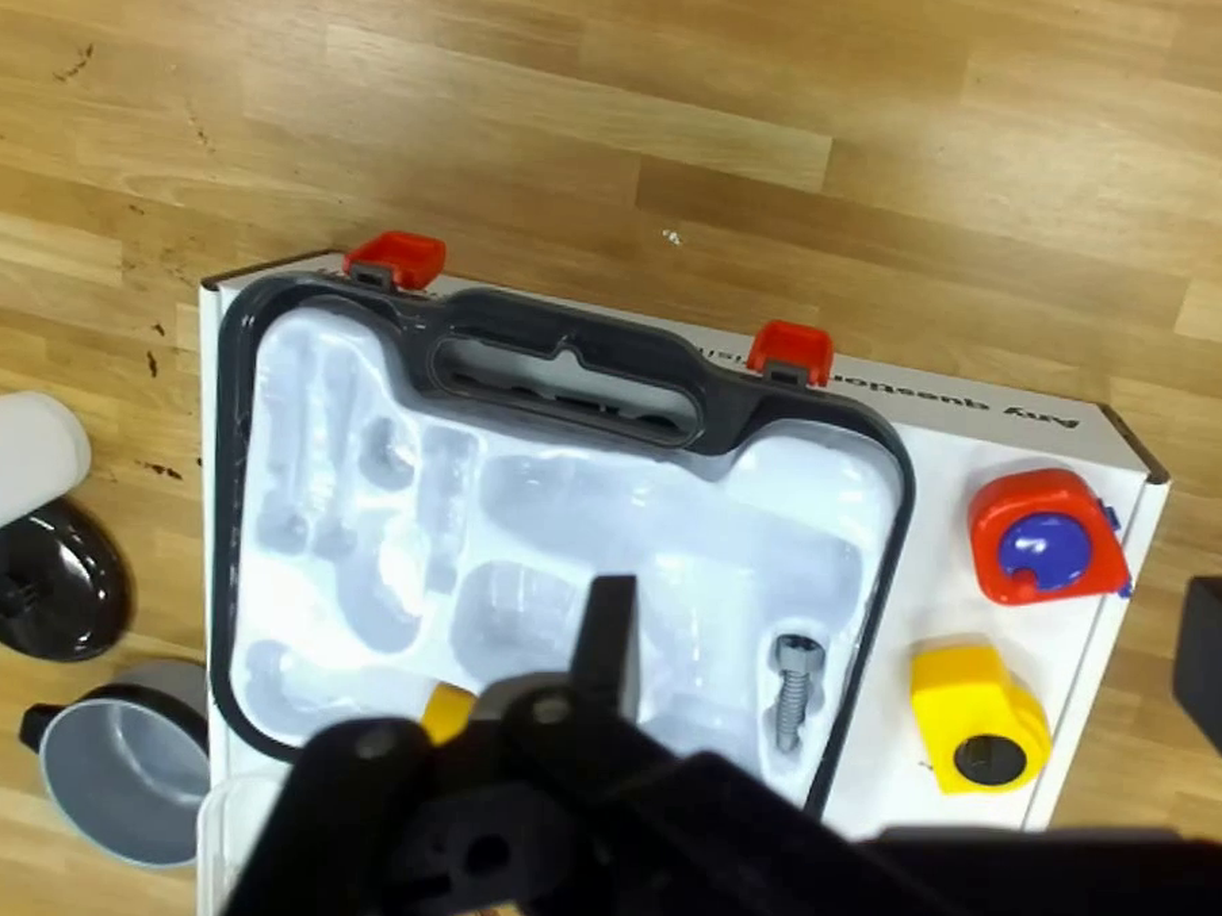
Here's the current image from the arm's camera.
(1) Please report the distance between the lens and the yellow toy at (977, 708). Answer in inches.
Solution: The camera is 16.3 inches from the yellow toy at (977, 708).
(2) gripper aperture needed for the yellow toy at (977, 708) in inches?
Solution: It's about 2.0 inches across.
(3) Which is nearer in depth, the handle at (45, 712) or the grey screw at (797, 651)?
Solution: Pretty sure it's the grey screw.
